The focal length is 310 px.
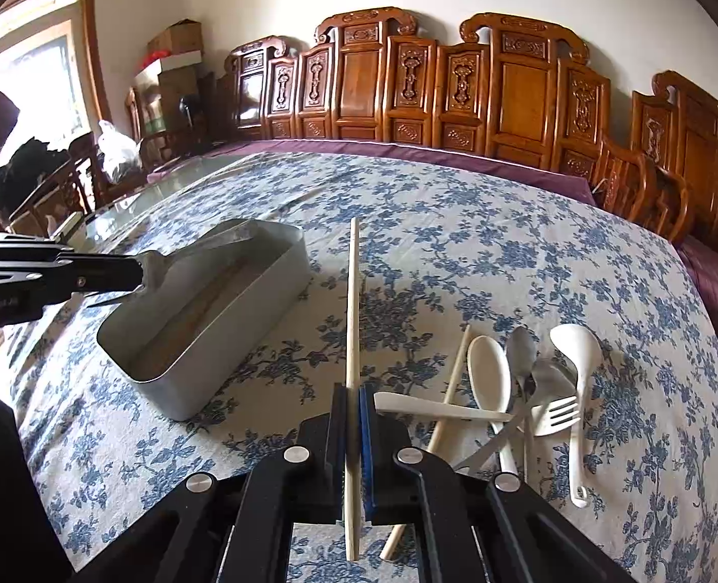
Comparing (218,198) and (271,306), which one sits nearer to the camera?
(271,306)

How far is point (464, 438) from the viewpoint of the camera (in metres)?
0.182

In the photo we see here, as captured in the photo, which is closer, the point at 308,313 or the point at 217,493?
the point at 217,493

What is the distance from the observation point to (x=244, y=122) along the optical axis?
62.01 inches

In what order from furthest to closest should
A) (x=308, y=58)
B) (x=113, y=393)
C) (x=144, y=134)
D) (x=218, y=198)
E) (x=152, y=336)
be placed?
(x=144, y=134)
(x=308, y=58)
(x=218, y=198)
(x=152, y=336)
(x=113, y=393)

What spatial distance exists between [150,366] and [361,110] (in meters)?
1.350

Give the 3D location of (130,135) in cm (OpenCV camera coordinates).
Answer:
(-145.0, -105.3, 142.6)

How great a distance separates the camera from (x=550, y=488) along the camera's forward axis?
14.4cm

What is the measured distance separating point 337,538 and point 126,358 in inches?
9.75

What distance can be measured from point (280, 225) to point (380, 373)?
0.183 metres

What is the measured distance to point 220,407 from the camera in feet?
0.686

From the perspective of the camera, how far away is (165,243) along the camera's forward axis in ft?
1.414

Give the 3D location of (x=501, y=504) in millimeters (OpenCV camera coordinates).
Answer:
(34, 49, 54)

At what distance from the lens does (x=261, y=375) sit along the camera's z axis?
0.232 metres

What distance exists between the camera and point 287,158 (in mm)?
691

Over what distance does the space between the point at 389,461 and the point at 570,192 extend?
104.6 cm

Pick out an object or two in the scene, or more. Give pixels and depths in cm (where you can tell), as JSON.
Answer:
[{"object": "white fork", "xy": [554, 414], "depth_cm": 17.6}, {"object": "blue-flowered cloth", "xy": [455, 238], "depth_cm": 37.2}, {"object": "wooden chopstick", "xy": [353, 299]}, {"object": "tray", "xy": [233, 339], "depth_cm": 22.5}, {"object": "bag", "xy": [120, 155], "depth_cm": 137.3}]

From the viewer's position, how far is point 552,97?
0.828 metres
